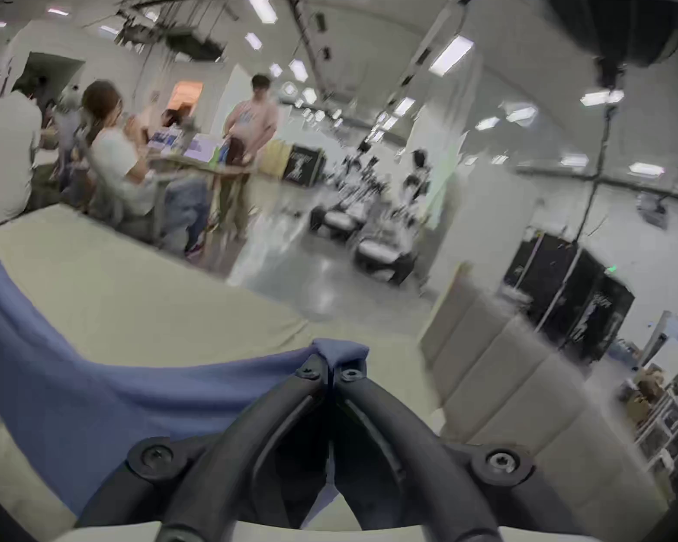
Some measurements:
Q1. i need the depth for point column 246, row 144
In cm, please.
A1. 204.3 centimeters

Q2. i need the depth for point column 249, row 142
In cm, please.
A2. 205.6 centimeters

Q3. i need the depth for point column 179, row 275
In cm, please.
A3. 81.2 centimeters

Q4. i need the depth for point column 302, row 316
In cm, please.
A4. 91.0 centimeters

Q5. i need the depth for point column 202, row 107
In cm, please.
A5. 452.8 centimeters

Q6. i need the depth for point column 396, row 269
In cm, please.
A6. 290.7 centimeters

